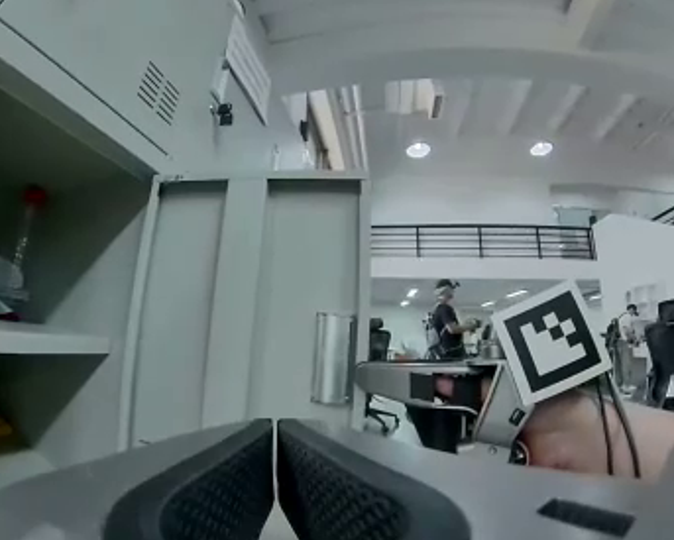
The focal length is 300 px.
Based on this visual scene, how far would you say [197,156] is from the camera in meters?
0.388

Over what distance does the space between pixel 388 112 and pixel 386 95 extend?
1.472ft

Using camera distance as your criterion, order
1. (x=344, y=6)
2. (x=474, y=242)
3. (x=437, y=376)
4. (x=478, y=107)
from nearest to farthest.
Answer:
1. (x=437, y=376)
2. (x=344, y=6)
3. (x=478, y=107)
4. (x=474, y=242)

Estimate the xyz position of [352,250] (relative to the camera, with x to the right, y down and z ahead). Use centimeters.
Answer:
(1.7, -2.0, 31.3)

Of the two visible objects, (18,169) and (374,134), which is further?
(374,134)

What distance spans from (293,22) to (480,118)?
4.298 meters

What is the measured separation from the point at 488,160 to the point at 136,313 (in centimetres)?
659.1

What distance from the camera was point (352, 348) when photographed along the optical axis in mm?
291

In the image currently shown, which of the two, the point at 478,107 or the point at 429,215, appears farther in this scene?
the point at 429,215

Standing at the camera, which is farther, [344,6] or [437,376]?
[344,6]

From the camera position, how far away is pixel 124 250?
315mm

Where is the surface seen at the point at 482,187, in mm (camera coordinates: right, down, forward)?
(3064, -1694, 6061)

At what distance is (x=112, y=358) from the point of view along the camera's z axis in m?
0.284

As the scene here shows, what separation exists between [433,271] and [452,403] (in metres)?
6.451

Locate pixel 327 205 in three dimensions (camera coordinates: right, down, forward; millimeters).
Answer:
(-10, -71, 323)

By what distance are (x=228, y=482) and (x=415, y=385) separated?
0.612ft

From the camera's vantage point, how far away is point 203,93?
394 mm

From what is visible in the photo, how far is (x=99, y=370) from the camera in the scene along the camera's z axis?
0.925ft

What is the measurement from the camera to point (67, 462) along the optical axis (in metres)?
0.260

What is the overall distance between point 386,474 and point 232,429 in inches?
2.20

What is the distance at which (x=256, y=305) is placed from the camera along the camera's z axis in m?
0.285

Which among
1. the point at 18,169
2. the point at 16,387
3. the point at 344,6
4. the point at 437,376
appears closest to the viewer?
the point at 437,376

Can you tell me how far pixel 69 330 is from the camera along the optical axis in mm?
298
